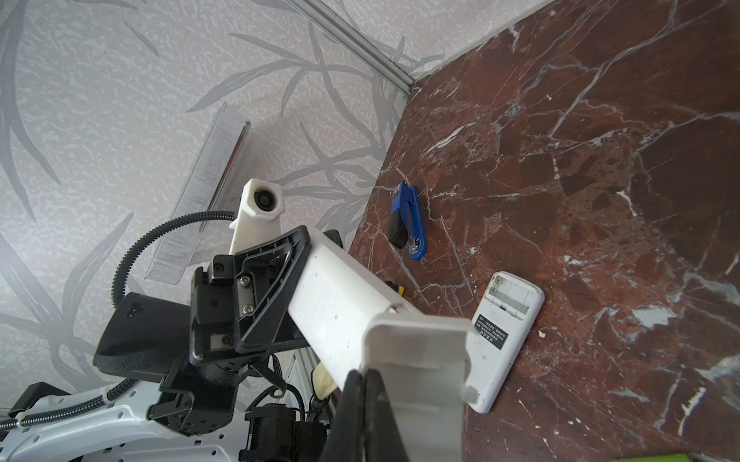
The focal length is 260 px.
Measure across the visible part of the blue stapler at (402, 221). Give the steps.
Physical size ≈ 12.9 cm
Edges: (396, 186), (409, 256)
Size in pixels = √((409 − 396)² + (256 − 186)²) = 71 px
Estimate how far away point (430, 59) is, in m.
0.639
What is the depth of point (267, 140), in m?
0.640
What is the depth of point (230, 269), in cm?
19.3
